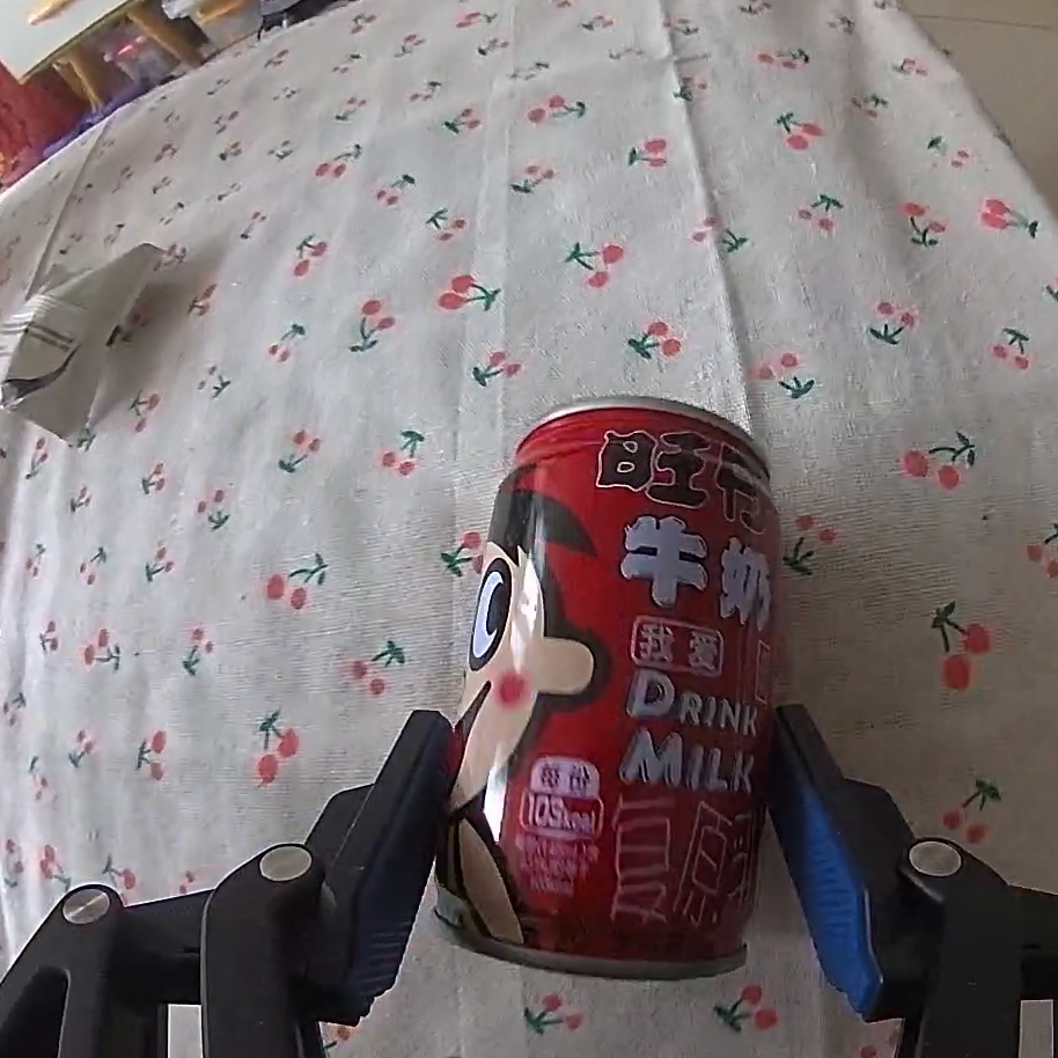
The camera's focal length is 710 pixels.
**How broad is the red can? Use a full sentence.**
The width across the red can works out to 4.4 cm.

